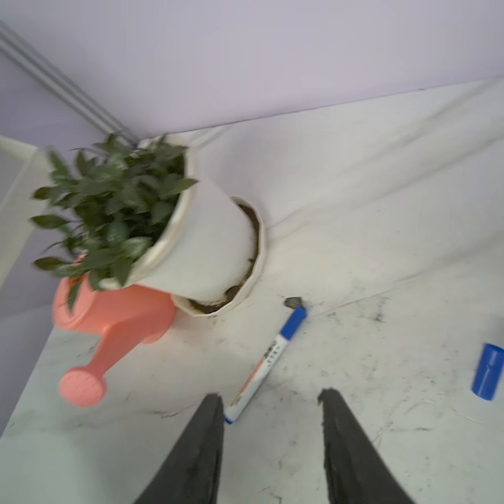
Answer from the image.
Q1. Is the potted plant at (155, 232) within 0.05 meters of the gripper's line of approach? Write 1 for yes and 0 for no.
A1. 0

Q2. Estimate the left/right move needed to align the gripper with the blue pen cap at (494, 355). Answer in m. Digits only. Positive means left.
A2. -0.167

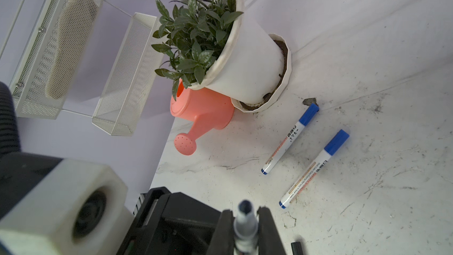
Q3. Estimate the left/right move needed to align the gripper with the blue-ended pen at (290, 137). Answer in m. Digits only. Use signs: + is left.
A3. -0.072

